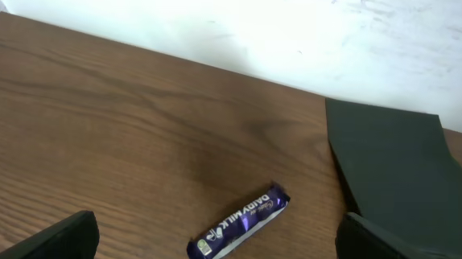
Is the gripper going to be short of the blue stick wrapper @ (207,249) even after moving 8 inches in the direction it points? Return a boolean.
=> false
Relative to the gripper, how far over to the left or right is the blue stick wrapper @ (207,249)?
=> My estimate is 0.4 inches left.
Up or down relative to the camera picture to get the arm pointing at the blue stick wrapper @ (207,249)?
=> Move down in the image.
